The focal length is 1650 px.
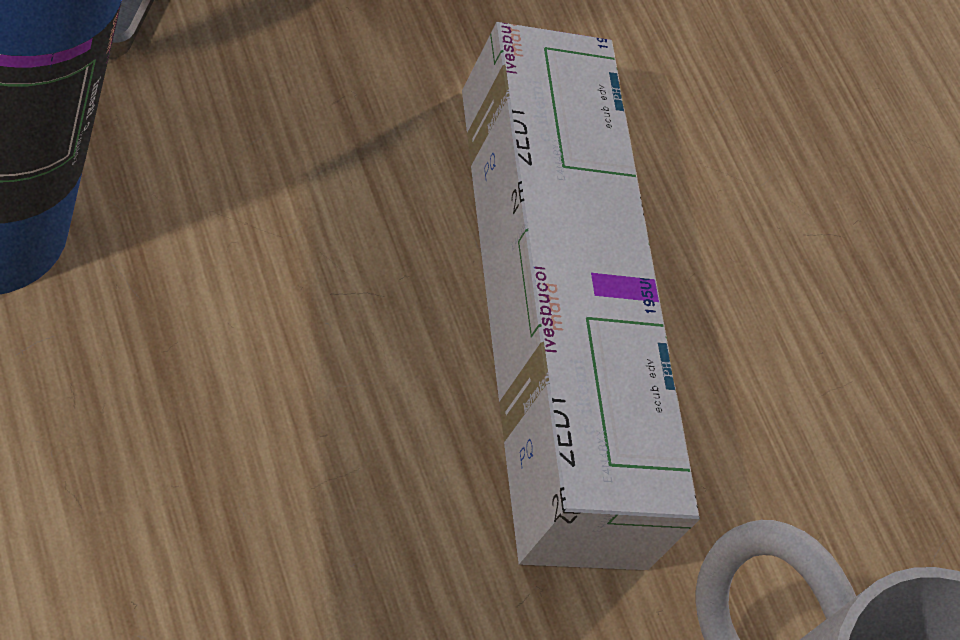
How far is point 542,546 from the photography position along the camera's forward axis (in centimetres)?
51.0

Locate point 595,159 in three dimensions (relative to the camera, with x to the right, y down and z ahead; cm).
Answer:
(4.0, -5.5, 56.7)

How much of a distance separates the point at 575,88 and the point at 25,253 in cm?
20.0

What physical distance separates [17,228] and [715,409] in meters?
0.24

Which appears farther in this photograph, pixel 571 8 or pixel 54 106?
pixel 571 8

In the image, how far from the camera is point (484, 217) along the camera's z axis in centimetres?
58.1

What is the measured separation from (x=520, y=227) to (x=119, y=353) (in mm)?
136

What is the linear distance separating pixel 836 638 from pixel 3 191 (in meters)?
0.26

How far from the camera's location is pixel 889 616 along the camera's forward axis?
0.47m

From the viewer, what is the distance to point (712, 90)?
665 millimetres

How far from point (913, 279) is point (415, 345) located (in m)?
0.21

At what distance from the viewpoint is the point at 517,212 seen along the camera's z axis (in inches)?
21.65

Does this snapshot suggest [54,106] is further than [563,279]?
No

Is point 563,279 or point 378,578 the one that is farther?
point 563,279

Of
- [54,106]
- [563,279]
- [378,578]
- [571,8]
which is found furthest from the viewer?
[571,8]

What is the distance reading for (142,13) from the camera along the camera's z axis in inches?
22.64

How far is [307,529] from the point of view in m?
0.50

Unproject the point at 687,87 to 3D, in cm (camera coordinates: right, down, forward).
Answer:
(8.3, -9.3, 66.1)

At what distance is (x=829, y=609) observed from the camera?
451 millimetres

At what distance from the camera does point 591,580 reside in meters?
0.53

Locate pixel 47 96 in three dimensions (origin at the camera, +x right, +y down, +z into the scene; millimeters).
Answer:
(-114, -59, 435)

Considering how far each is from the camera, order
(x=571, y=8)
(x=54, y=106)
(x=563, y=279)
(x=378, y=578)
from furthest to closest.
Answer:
(x=571, y=8), (x=563, y=279), (x=378, y=578), (x=54, y=106)

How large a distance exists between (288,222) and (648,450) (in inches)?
5.80
